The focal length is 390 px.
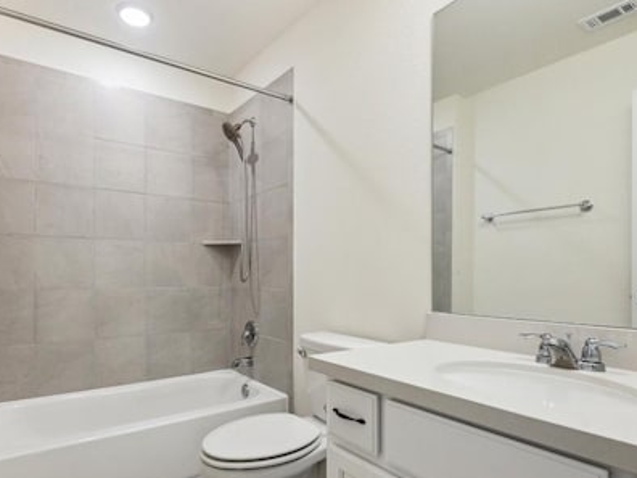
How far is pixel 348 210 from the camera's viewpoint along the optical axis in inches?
73.8

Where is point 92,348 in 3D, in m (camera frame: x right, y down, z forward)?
(-1.37, 0.67, 2.16)

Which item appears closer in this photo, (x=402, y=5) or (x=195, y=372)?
(x=402, y=5)

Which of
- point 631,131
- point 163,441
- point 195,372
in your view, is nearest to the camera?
point 631,131

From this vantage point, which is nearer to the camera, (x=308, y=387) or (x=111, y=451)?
(x=111, y=451)

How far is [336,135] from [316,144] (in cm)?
16

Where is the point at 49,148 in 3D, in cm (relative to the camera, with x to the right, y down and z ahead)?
(-154, -50, 213)

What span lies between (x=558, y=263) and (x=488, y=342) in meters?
0.32

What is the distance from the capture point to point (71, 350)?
2.09m

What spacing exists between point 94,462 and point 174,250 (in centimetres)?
138

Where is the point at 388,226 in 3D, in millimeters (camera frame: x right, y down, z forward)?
(284, -40, 1683)

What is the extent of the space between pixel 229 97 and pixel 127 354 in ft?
6.24

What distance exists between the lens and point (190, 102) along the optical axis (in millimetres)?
2697

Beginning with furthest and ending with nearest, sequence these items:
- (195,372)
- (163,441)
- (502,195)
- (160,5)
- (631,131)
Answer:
(195,372) → (160,5) → (163,441) → (502,195) → (631,131)

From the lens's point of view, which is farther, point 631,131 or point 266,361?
point 266,361

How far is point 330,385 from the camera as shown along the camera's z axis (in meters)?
1.06

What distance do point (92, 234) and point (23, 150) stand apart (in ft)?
1.83

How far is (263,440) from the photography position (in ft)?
4.53

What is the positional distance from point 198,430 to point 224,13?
7.12ft

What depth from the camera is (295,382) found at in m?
2.09

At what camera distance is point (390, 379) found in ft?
2.90

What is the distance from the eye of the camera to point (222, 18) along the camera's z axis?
220cm

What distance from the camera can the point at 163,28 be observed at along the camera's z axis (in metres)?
2.24
